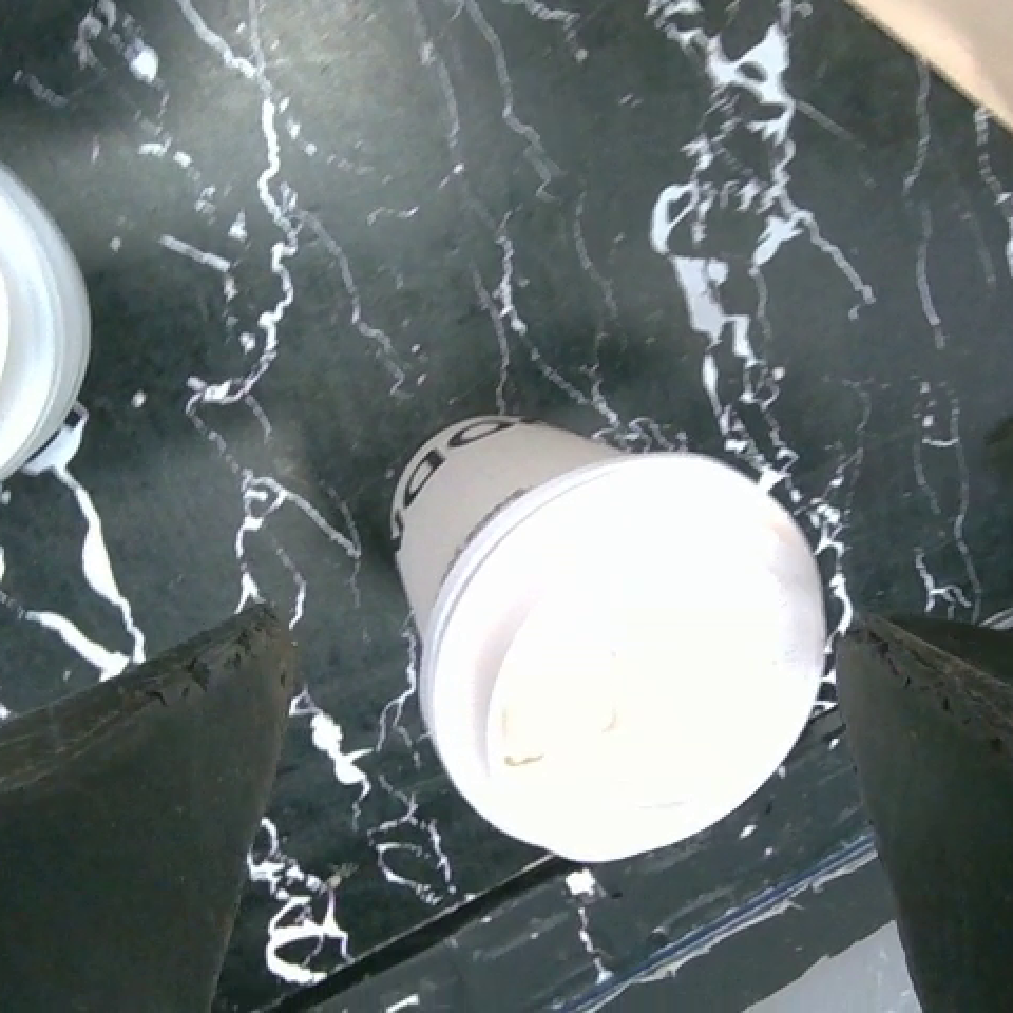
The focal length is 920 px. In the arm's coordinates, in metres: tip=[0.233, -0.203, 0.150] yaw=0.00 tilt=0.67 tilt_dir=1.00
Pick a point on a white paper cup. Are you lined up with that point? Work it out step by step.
White paper cup: at (608, 570)
Spot straight below the gripper: (518, 578)
Offset right in the picture ≈ 0.017 m
Offset up in the picture ≈ 0.000 m
Picture right, in the arm's axes = (cos(yaw), sin(yaw)) = (cos(0.00), sin(0.00)) = (1.000, 0.000)
Picture up, in the arm's axes = (-sin(yaw), cos(yaw)) = (0.000, 1.000)
Move = offset right * picture right + offset up * picture up = 0.017 * (1.000, 0.000) + 0.000 * (0.000, 1.000) = (0.017, 0.000) m
Target = tip + move = (0.233, -0.203) + (0.017, 0.000) = (0.250, -0.203) m
Length of the move = sqrt(0.017^2 + 0.000^2) = 0.017 m
Lined up (within 0.02 m)? 0.017 < 0.02, so yes
